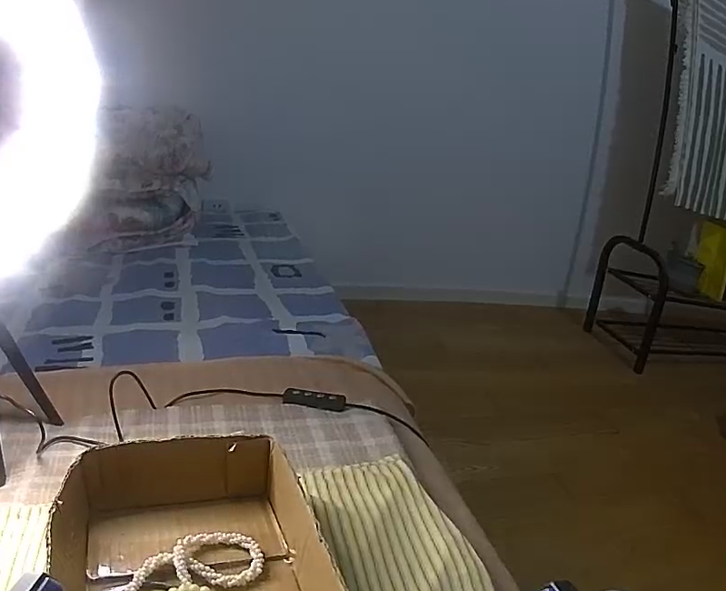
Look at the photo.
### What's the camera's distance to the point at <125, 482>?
Somewhere near 1.3 ft.

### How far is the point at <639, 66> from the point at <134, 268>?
6.5 ft or so.

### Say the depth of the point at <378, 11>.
Its depth is about 5.4 ft.

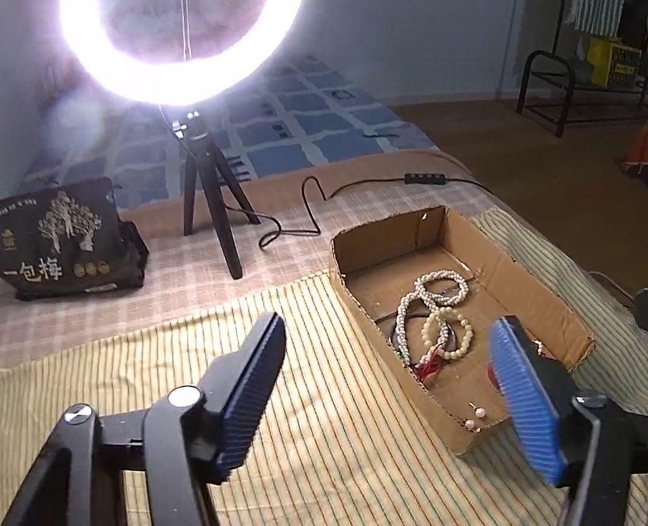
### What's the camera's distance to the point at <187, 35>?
Somewhere near 1.1 ft.

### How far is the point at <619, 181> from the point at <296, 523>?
5.5 ft or so.

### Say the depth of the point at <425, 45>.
Its depth is about 5.6 ft.

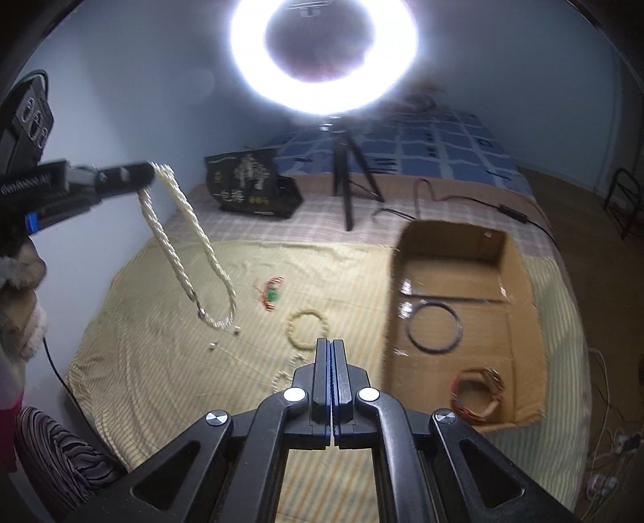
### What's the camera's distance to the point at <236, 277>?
Somewhere near 1.3 ft.

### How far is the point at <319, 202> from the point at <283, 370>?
1.2 ft or so.

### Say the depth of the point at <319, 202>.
Its depth is about 1.7 ft.

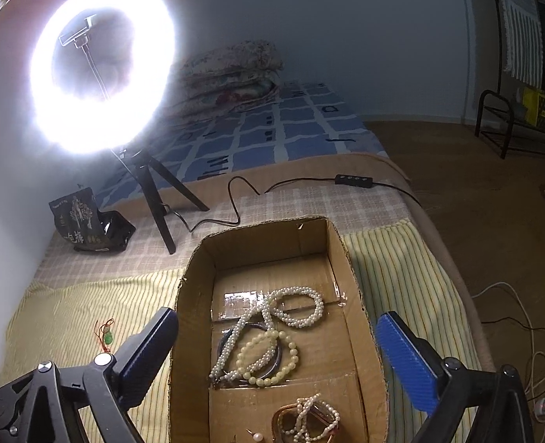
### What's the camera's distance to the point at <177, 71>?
Somewhere near 2.8 ft.

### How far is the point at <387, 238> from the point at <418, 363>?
0.9 ft or so.

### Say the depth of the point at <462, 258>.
Its depth is about 2.0 ft.

